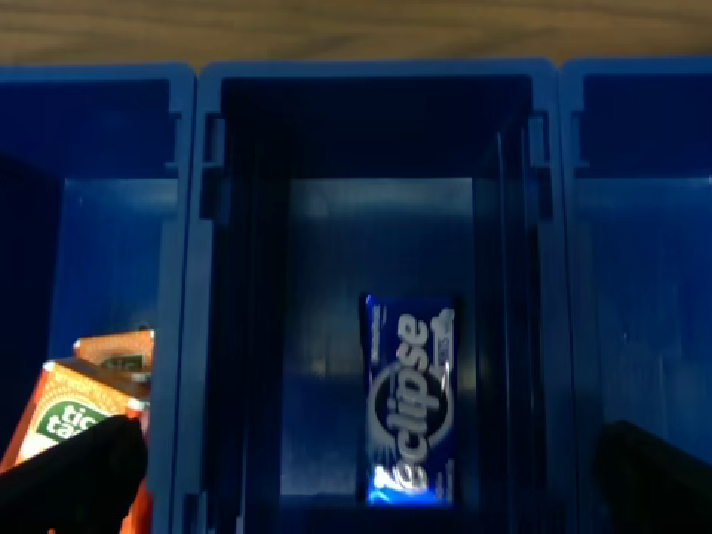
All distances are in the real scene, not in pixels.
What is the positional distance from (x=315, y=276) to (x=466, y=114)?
0.09 m

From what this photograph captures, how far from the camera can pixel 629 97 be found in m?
0.14

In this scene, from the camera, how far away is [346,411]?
0.648 feet

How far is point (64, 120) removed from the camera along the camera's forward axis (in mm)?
161

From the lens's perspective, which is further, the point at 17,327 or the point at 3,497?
the point at 17,327

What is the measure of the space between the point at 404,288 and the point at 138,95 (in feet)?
0.39

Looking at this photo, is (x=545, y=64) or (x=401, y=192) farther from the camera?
(x=401, y=192)

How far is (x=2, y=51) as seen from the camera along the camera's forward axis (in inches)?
9.38

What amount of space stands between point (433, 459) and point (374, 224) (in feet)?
0.31

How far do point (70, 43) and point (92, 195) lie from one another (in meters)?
0.08

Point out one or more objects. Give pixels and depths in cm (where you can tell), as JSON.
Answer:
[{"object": "tray walls", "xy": [192, 223], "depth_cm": 13.0}, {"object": "blue pack", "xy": [411, 399], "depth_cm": 17.1}, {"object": "orange box", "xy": [79, 423]}]

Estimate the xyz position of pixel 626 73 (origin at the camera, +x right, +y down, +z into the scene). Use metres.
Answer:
(0.075, -0.053, 0.131)

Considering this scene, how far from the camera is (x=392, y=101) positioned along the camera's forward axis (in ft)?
0.48

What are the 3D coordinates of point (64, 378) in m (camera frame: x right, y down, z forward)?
(-0.096, 0.037, 0.162)

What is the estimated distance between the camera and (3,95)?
0.15 meters

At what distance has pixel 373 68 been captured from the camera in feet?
0.45

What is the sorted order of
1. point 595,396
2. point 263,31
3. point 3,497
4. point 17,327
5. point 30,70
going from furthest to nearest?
point 263,31 → point 17,327 → point 30,70 → point 595,396 → point 3,497

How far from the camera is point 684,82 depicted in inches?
5.27
